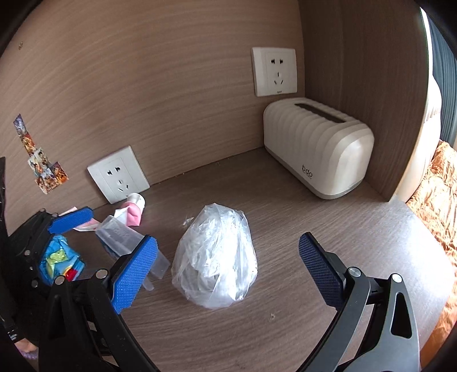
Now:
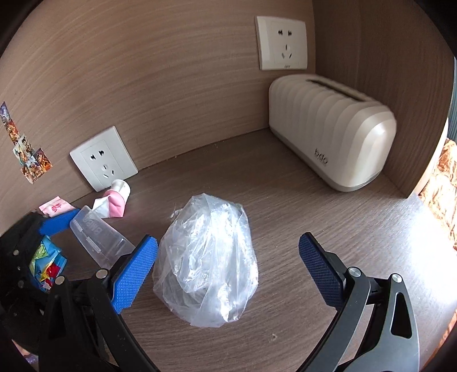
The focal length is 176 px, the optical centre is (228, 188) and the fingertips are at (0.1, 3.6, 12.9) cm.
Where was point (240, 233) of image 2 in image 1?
[242, 232]
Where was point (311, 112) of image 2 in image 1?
[298, 133]
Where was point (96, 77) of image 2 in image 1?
[114, 101]
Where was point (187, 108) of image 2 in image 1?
[194, 131]
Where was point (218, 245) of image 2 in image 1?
[226, 242]
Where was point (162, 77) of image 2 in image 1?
[172, 105]
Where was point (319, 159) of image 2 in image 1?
[306, 173]
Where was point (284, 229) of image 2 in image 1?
[277, 231]
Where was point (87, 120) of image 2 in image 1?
[105, 139]
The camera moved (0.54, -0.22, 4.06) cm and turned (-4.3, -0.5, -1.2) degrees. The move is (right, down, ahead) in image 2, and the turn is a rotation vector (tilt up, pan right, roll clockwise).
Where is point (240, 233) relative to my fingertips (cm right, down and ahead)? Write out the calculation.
Match in image 1: (242, 232)
Lens distortion: small
Without the rotation = (242, 232) rotated by (4.3, 0.5, 1.2) degrees = (243, 219)
Shift in y = 219 − 233 = -14 px
Pixels from centre = 219 − 188 = 31 px
Depth = (focal length × move down − pixels from centre × move ahead) ÷ shift = (176 × (-0.22) − 31 × 4.06) ÷ (-14) = (-38.72 − 125.86) ÷ (-14) = -164.58 ÷ (-14) = 11.8 cm
Right of the camera = (x − centre x) × depth ÷ focal length = (240 − 228) × 11.8 ÷ 176 = 0.8 cm
Down from the camera = (y − centre y) × depth ÷ focal length = (233 − 188) × 11.8 ÷ 176 = 3.0 cm
Offset = (right, down, depth) − fingertips = (0.8, 3.0, 11.8) − (0.1, 3.6, 12.9) = (0.7, -0.6, -1.1) cm
Between the fingers? yes
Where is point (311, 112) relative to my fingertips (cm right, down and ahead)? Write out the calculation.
Match in image 1: (298, 133)
Lens distortion: too large to triangulate
Estimated depth ≈ 16.1 cm
Right of the camera ≈ 8.9 cm
Down from the camera ≈ -8.1 cm
Offset = (right, down, depth) − fingertips = (8.9, -8.1, 16.1) − (0.1, 3.6, 12.9) = (8.8, -11.7, 3.2) cm
Between the fingers? no
